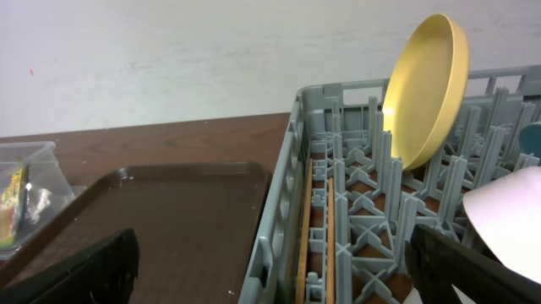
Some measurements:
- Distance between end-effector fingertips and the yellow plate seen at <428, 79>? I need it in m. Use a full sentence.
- The gap between the jaw tips and the yellow plate seen at <428, 79> is about 0.323 m.
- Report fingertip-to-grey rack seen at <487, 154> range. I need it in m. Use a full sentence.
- From the end effector fingertips to the grey rack seen at <487, 154> it is 0.306 m.
